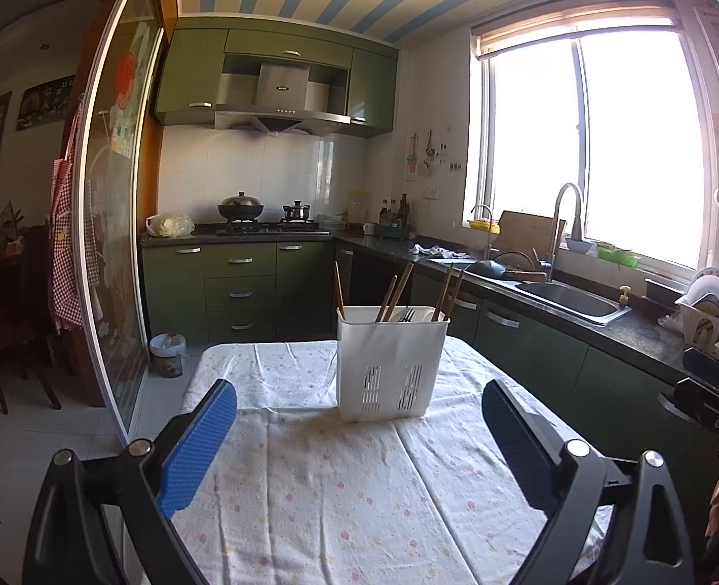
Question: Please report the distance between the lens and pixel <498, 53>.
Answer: Somewhere near 1.36 meters.

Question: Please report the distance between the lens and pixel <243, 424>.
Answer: Somewhere near 0.39 meters.

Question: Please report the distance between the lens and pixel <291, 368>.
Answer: Somewhere near 0.56 meters.

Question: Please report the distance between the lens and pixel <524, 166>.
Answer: Somewhere near 1.46 meters.

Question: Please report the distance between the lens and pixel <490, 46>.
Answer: Somewhere near 1.41 meters.

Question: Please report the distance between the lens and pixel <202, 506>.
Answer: Somewhere near 0.24 meters.

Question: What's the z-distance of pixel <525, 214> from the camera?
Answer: Somewhere near 1.39 meters.

